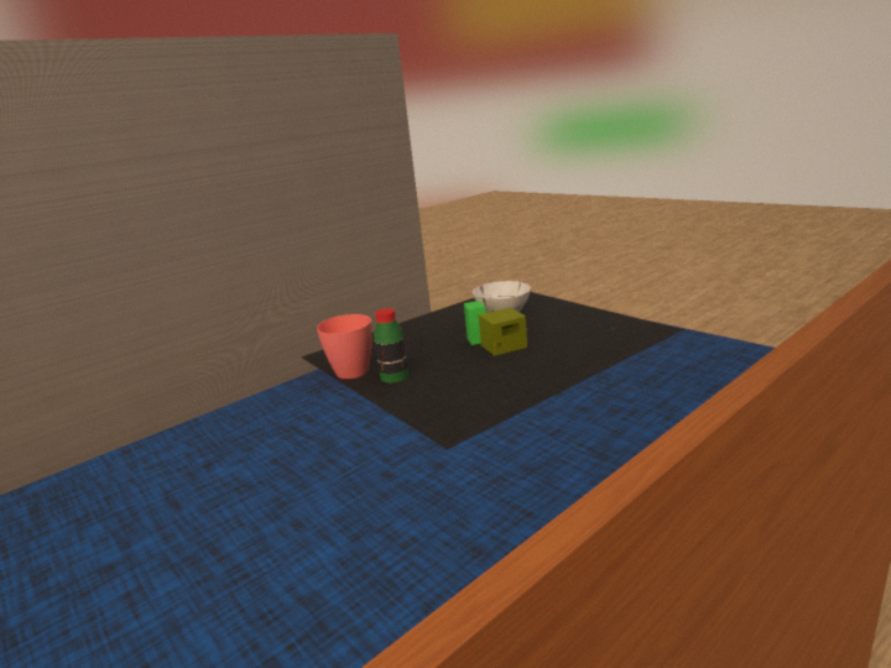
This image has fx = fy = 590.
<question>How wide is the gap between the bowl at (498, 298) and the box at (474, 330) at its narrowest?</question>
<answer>~4.4 centimetres</answer>
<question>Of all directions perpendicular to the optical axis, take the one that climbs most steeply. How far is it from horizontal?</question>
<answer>~69 degrees</answer>
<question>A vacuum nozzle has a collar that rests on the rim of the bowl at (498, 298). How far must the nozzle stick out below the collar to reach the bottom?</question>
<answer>~5.0 centimetres</answer>
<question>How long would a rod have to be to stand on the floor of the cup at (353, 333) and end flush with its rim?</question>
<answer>~8.2 centimetres</answer>
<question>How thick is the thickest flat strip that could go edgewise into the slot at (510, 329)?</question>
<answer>~1.6 centimetres</answer>
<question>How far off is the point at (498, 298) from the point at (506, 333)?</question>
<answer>~11.7 centimetres</answer>
